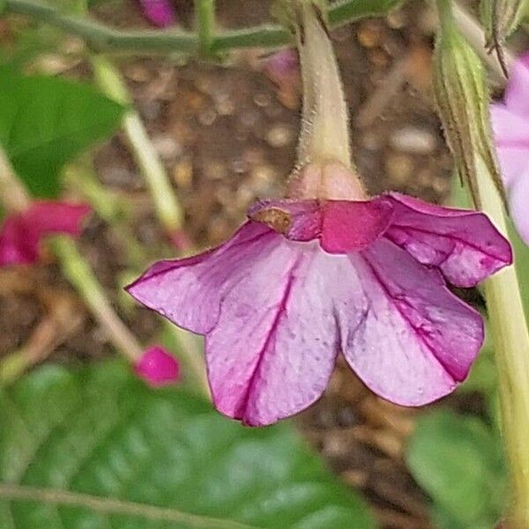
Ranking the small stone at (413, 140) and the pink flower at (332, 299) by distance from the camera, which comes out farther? My answer is the small stone.
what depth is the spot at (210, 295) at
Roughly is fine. Estimated at 8 inches.
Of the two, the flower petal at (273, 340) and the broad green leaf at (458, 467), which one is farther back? It would be the broad green leaf.
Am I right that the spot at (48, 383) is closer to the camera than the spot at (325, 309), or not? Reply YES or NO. NO
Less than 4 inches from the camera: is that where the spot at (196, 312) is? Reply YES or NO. NO
